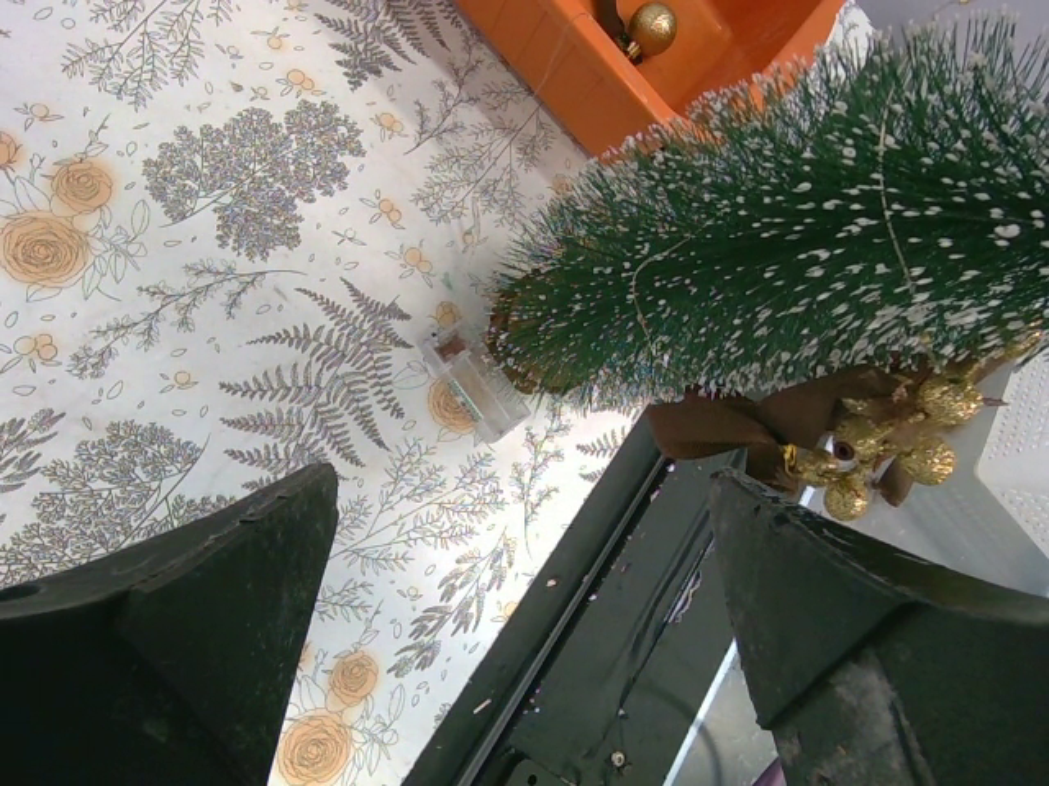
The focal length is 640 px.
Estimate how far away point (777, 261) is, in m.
0.18
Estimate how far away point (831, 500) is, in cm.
20.7
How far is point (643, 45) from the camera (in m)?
0.50
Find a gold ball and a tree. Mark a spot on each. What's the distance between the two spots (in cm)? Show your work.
Gold ball: at (953, 402), depth ≈ 17.0 cm
Tree: at (840, 216), depth ≈ 16.6 cm
Offset in the image plane ≈ 5.8 cm
Depth offset = 17.0 − 16.6 = 0.4 cm
Distance = √(offset in the image plane² + depth offset²) = √(5.8² + 0.4²) = 5.8 cm
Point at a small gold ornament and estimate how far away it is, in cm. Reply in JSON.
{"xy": [930, 462], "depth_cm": 18.7}
